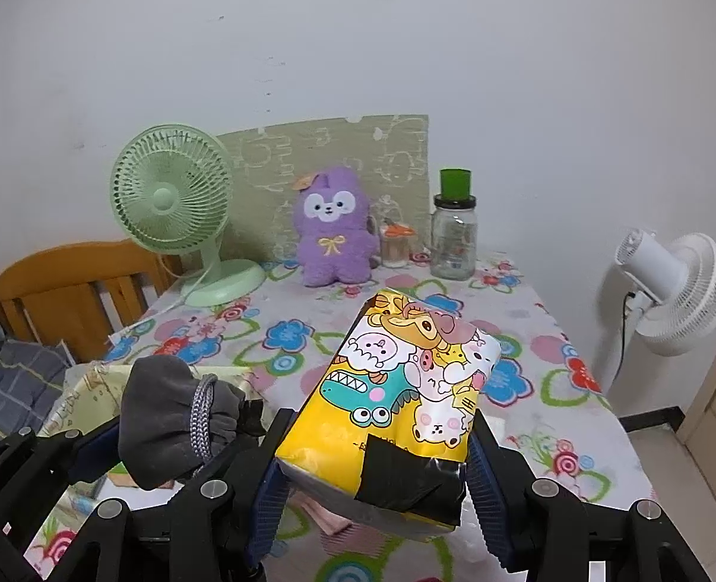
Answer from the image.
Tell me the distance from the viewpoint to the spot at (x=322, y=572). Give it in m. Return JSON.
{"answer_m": 0.217}

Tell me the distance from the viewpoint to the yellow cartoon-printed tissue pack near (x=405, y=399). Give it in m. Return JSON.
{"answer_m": 0.099}

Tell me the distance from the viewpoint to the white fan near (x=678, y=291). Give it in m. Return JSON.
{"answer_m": 0.542}

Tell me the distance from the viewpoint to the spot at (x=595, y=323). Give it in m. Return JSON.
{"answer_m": 0.827}

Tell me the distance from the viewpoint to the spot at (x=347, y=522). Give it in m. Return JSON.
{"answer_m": 0.255}

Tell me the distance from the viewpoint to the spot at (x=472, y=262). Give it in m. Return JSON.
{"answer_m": 0.632}

